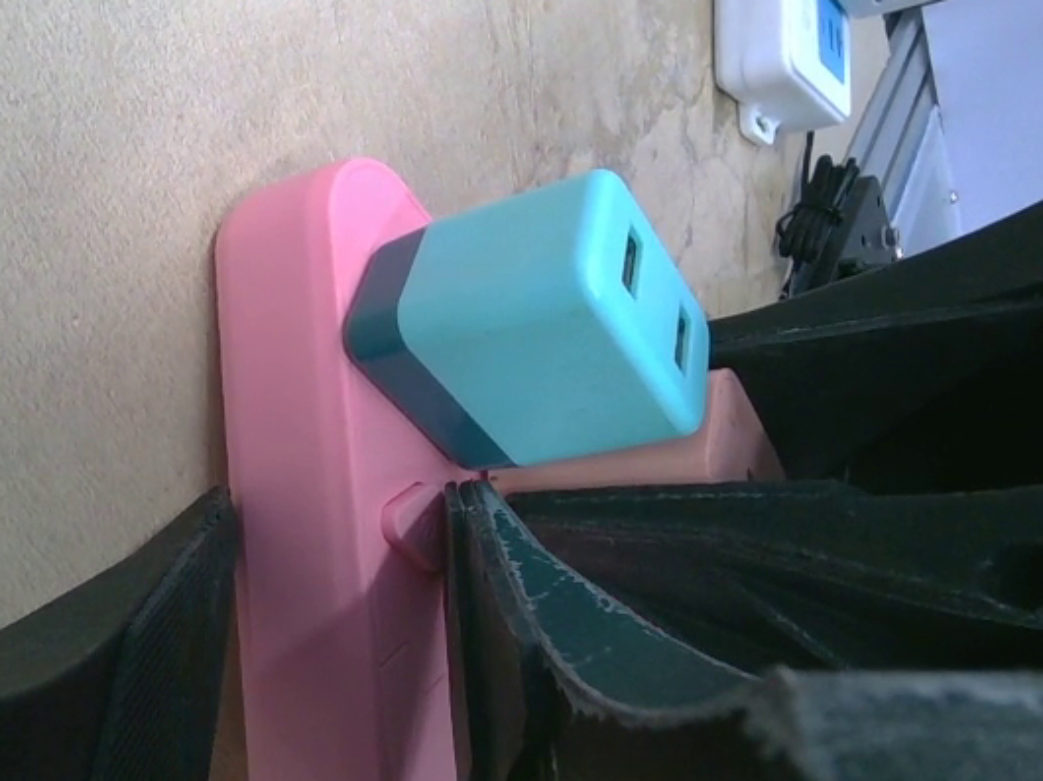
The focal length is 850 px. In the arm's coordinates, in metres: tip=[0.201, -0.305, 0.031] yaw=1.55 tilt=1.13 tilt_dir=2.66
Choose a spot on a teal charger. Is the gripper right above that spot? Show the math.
Teal charger: pixel (536, 319)
Going straight down, the gripper lands at: (351, 494)
Offset right in the picture ≈ -0.005 m (as if seen from straight overhead; perspective puts the point's pixel right of the landing spot)
Offset up in the picture ≈ 0.026 m
Picture right, in the arm's axes = (cos(yaw), sin(yaw)) = (cos(1.55), sin(1.55)) = (0.021, 1.000)
Picture up, in the arm's axes = (-sin(yaw), cos(yaw)) = (-1.000, 0.021)
Move = offset right * picture right + offset up * picture up = -0.005 * (0.021, 1.000) + 0.026 * (-1.000, 0.021) = (-0.026, -0.004) m
New position = tip + move = (0.201, -0.305) + (-0.026, -0.004) = (0.175, -0.309) m
Distance to move = sqrt((-0.026)^2 + (-0.004)^2) = 0.026 m
Lined up (within 0.02 m)? 0.026 >= 0.02, so no
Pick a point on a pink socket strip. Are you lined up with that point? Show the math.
Pink socket strip: pixel (309, 386)
Going straight down, the gripper lands at: (351, 494)
Offset right in the picture ≈ -0.012 m
Offset up in the picture ≈ 0.018 m
Picture right, in the arm's axes = (cos(yaw), sin(yaw)) = (cos(1.55), sin(1.55)) = (0.021, 1.000)
Picture up, in the arm's axes = (-sin(yaw), cos(yaw)) = (-1.000, 0.021)
Move = offset right * picture right + offset up * picture up = -0.012 * (0.021, 1.000) + 0.018 * (-1.000, 0.021) = (-0.018, -0.012) m
New position = tip + move = (0.201, -0.305) + (-0.018, -0.012) = (0.183, -0.317) m
Distance to move = sqrt((-0.018)^2 + (-0.012)^2) = 0.022 m
Lined up (within 0.02 m)? 0.022 >= 0.02, so no
